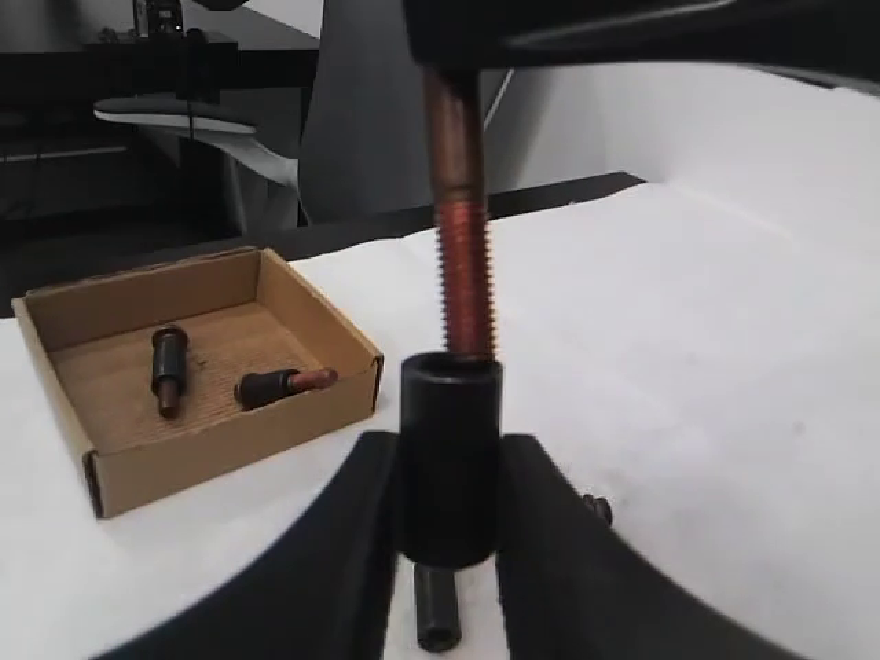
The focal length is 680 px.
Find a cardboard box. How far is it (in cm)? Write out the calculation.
Pixel: (208, 455)
Endpoints: (58, 410), (330, 303)
Size in the image = √((330 − 58)² + (410 − 303)²) = 292 px
True size ≈ 15.7 cm
Distance = focal length × true size ÷ size in the image = 680 × 15.7 ÷ 292 = 36.6 cm
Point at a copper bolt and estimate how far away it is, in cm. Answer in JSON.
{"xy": [461, 263], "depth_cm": 11.8}
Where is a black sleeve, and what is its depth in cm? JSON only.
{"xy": [447, 446], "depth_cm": 11.3}
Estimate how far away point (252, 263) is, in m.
0.476
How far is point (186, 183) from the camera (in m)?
2.162
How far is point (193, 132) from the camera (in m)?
1.152
